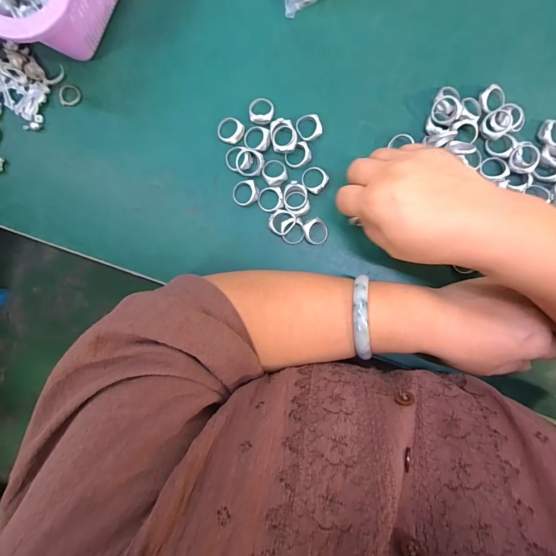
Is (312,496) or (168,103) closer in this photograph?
(312,496)

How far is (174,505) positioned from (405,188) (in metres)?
0.215

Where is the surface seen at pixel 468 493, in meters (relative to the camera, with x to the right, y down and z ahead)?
(0.105, 0.119, 0.174)

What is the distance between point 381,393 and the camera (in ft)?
0.718

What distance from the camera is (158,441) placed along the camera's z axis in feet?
0.532

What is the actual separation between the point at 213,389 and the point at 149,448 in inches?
2.21

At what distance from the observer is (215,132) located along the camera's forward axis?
0.949 ft

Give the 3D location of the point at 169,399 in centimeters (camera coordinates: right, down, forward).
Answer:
(-6.3, 7.0, 18.3)

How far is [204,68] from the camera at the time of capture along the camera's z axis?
0.289 metres

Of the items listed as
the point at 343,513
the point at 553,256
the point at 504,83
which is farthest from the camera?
the point at 504,83

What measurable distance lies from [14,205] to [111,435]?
0.259 meters

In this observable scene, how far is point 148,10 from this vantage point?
0.284 meters

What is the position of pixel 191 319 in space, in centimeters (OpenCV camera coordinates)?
(-5.3, 2.6, 19.3)

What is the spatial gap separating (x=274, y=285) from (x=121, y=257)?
0.510 feet

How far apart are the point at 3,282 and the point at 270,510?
1.196 m

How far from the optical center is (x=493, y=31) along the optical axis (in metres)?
0.282

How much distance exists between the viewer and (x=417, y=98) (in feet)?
0.945

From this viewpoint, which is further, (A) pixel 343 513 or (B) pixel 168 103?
(B) pixel 168 103

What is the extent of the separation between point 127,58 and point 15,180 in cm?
15.3

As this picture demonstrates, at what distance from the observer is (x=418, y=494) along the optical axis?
179mm

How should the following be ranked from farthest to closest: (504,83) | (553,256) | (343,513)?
(504,83)
(553,256)
(343,513)

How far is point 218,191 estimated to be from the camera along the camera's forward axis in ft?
0.964
